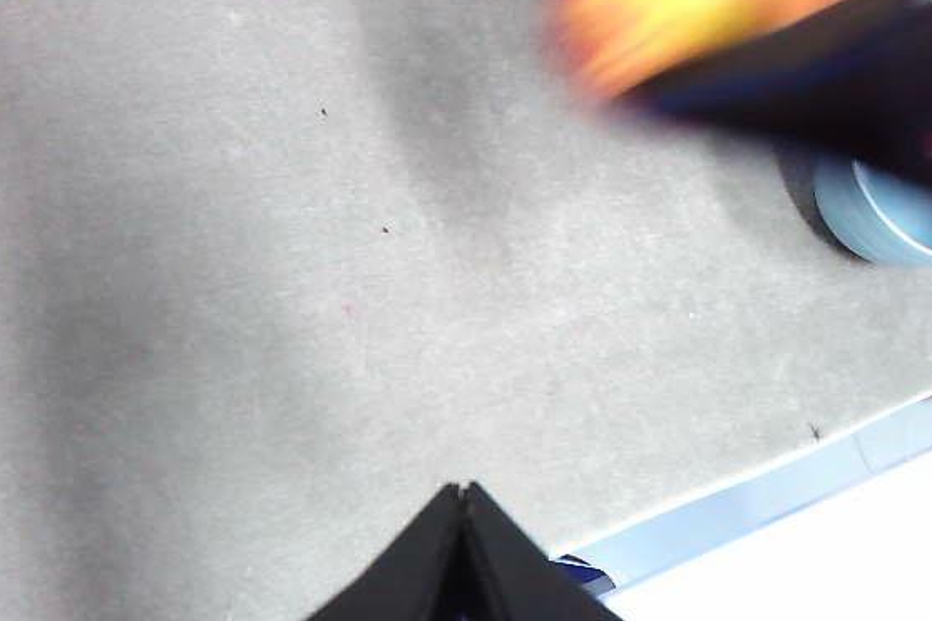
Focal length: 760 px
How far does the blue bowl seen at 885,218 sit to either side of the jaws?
Right 0.244 m.

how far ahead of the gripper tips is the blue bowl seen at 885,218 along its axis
0.335 m.

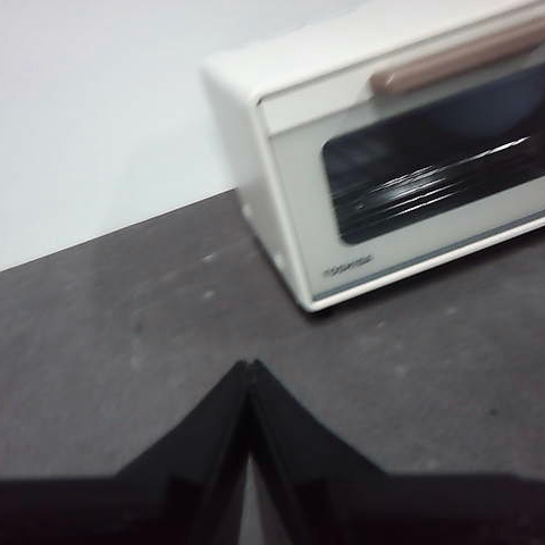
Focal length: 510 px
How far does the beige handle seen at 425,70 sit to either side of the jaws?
Right 0.104 m.

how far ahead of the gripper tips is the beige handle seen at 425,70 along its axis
0.224 m.

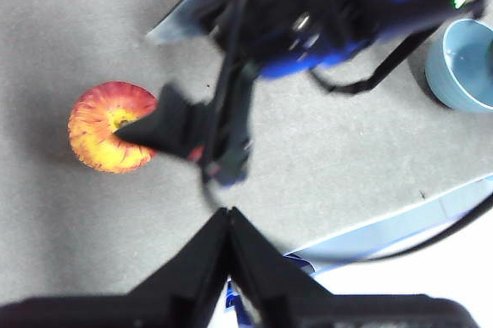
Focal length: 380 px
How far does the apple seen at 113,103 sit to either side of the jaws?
Left 0.088 m.

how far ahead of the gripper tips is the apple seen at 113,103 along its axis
0.179 m.

